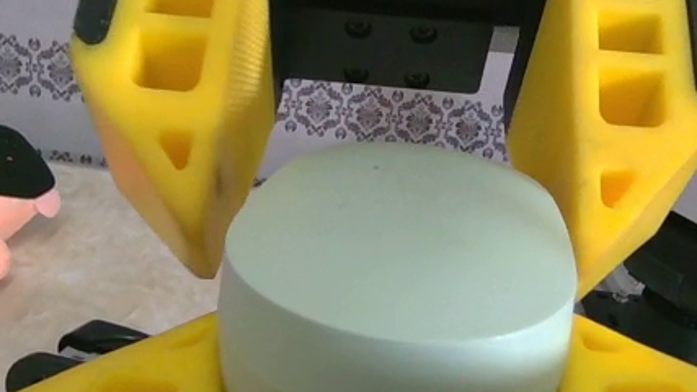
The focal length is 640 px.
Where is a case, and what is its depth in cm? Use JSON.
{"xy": [397, 273], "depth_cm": 6.8}
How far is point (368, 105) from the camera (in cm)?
75.2
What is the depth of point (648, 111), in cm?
10.4
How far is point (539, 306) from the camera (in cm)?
6.7
